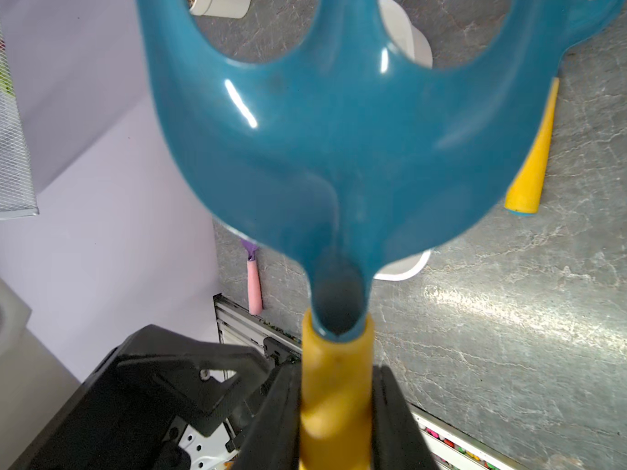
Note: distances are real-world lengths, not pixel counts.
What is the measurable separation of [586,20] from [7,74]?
609 mm

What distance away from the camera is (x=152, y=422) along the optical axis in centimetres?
17.2

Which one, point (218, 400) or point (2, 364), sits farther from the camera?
point (218, 400)

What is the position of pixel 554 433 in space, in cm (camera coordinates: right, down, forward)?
(22.3, 17.0, 28.1)

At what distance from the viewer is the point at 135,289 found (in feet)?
2.116

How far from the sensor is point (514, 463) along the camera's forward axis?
1.038 ft

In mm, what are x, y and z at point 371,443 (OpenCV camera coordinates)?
(15, 49, 80)

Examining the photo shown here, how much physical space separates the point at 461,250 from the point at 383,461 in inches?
10.91

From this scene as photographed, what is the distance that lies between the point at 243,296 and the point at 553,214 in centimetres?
55.9

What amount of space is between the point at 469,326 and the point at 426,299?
0.162 feet

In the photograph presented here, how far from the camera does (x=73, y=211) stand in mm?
565

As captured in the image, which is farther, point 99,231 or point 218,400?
point 99,231

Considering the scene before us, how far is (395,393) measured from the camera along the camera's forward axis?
0.082m

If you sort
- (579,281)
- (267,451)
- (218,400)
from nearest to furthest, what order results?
(267,451) < (218,400) < (579,281)

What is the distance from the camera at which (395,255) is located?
64mm

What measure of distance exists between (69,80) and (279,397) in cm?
67.0

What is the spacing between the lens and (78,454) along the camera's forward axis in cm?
14.6

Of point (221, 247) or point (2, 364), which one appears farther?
point (221, 247)

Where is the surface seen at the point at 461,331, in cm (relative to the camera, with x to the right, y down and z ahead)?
(15.9, 9.5, 32.5)

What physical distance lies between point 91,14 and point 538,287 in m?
0.762

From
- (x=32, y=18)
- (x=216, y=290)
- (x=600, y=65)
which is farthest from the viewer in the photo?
(x=216, y=290)

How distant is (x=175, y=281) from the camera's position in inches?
27.26

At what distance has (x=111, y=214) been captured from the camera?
0.600 meters
